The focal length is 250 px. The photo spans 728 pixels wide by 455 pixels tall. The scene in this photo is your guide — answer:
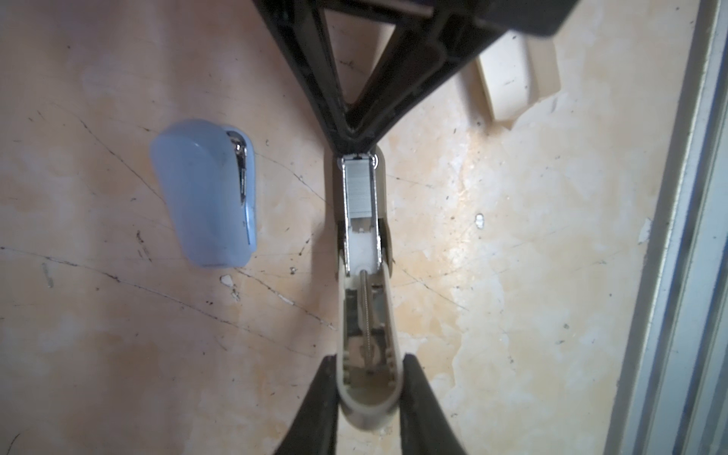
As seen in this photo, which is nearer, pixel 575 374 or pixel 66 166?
pixel 66 166

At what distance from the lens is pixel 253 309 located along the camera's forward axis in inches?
5.66

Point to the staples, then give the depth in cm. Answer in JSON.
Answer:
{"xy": [357, 189], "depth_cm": 11.9}

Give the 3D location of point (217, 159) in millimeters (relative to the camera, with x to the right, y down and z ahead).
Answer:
(-59, -23, 98)

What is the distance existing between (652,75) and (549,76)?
67 millimetres

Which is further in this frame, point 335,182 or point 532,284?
point 532,284

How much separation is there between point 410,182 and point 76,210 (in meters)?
0.172

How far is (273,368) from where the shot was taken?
150 mm

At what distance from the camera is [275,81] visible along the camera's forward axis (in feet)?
0.416

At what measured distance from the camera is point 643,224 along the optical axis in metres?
0.152

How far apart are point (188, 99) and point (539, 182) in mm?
188

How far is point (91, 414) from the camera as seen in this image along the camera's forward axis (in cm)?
14.6

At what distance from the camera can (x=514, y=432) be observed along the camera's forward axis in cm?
16.8

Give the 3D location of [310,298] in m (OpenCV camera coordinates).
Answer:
(-0.033, 0.039, 0.145)

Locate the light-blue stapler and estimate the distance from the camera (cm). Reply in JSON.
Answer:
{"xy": [205, 192], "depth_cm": 9.9}

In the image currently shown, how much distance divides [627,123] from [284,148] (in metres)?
0.188

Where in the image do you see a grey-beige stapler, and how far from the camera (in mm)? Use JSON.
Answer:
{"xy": [368, 315], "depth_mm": 104}

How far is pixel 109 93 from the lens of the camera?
12.2 cm

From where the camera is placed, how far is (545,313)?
0.157m
